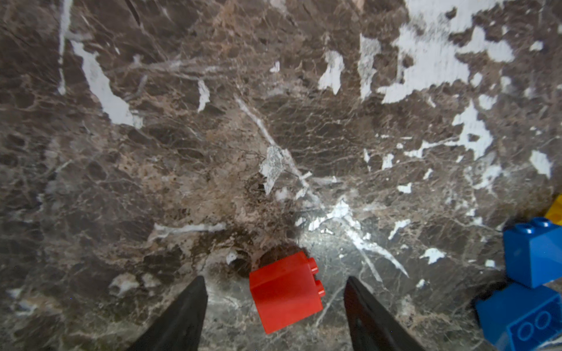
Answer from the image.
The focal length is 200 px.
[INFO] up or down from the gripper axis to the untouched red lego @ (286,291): Down.
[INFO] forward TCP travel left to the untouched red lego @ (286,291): 0.6 in.
